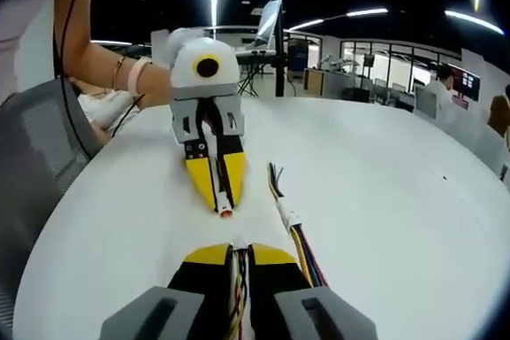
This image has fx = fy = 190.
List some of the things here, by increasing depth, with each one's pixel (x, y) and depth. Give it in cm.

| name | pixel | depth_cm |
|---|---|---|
| computer monitor | [369, 59] | 301.4 |
| gray mesh chair | [380, 93] | 364.8 |

